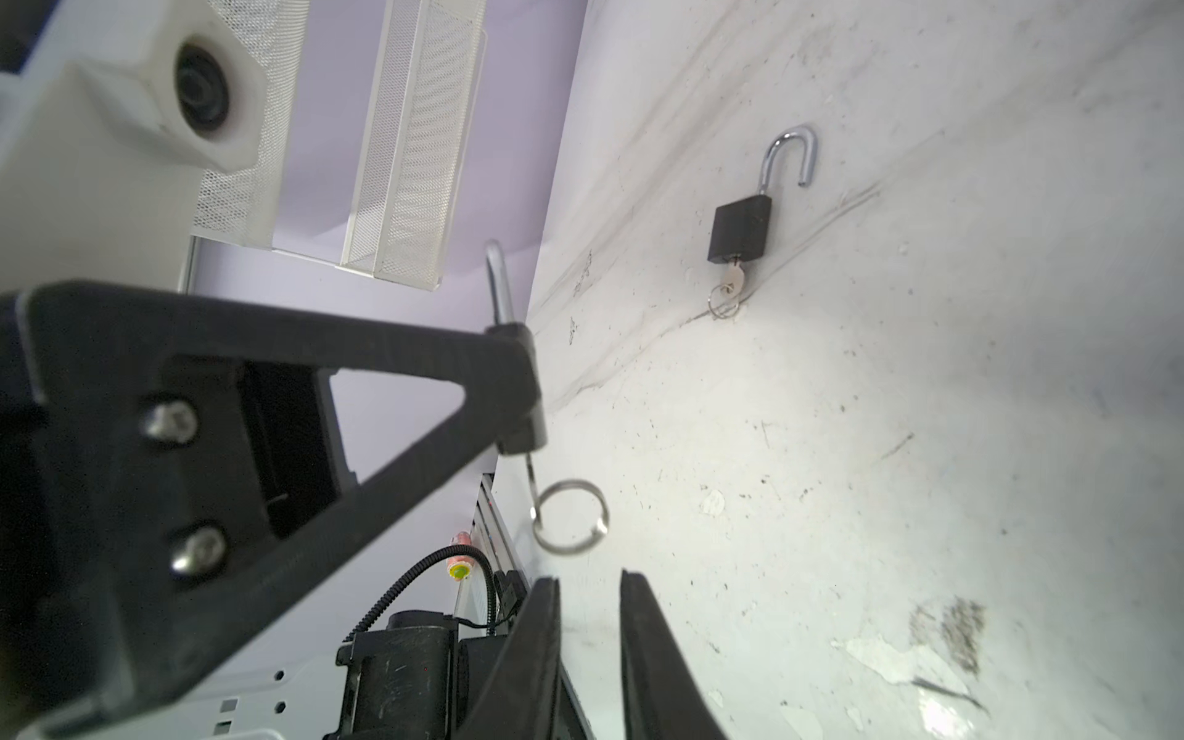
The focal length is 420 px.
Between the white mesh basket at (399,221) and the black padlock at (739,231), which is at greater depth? white mesh basket
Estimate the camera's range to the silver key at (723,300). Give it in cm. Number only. 23.2
